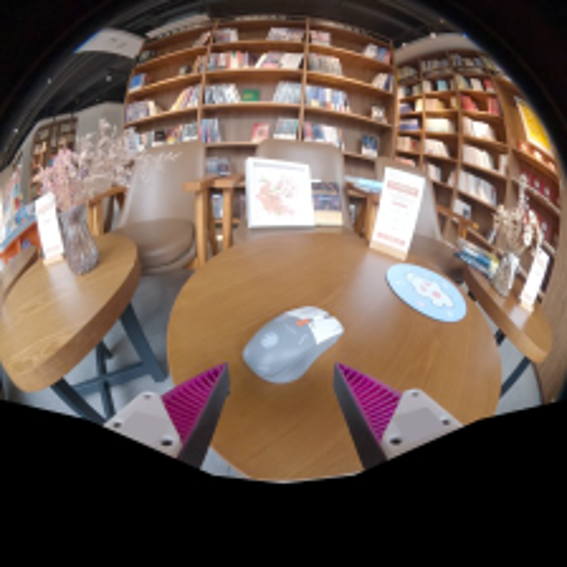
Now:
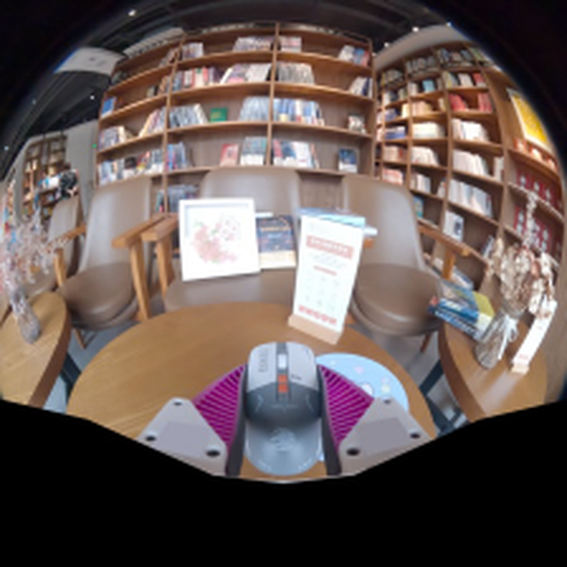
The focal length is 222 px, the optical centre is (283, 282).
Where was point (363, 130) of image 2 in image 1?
[384, 120]
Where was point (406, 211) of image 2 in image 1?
[426, 190]
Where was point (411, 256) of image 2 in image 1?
[430, 229]
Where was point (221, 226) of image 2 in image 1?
[282, 184]
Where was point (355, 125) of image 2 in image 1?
[377, 115]
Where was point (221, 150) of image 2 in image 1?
[252, 128]
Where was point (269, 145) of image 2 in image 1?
[301, 126]
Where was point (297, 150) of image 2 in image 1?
[326, 133]
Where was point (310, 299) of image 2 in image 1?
[386, 227]
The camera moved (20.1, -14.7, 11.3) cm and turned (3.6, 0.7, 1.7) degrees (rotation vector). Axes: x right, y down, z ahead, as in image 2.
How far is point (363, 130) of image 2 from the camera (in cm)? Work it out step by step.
Match in image 1: (384, 120)
Lens distortion: too large to triangulate
Estimated depth ≈ 146.2 cm
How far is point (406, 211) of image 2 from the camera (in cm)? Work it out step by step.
Match in image 1: (426, 190)
Lens distortion: too large to triangulate
Estimated depth ≈ 97.8 cm
